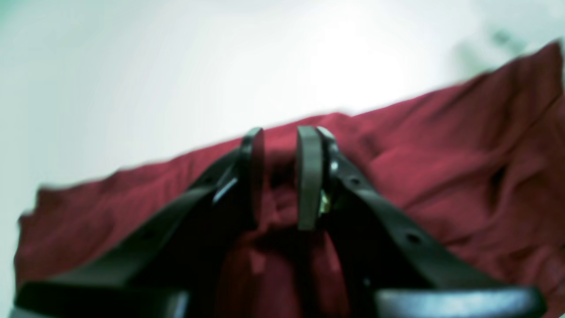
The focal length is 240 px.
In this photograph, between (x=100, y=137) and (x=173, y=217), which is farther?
(x=100, y=137)

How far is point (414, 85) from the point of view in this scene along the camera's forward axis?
20.1 centimetres

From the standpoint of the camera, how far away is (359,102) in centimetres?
19.1

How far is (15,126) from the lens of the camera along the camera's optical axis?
0.168m

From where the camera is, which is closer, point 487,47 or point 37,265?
point 37,265

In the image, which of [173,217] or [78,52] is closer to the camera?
[173,217]

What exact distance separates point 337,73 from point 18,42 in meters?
0.268

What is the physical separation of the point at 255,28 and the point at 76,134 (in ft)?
0.532

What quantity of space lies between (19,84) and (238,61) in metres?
0.169

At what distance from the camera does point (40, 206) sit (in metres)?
0.151

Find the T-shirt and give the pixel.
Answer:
(441, 176)

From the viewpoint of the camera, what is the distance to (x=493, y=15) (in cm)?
23.1

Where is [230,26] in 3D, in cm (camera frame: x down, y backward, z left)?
(-11.9, -21.1, 5.0)

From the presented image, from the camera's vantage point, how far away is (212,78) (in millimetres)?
191

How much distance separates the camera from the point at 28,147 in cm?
16.3

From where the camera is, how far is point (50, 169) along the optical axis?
15.9cm

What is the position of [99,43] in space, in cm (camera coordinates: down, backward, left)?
(-9.8, -19.8, 15.7)

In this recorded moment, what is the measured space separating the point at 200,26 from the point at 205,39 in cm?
1.7
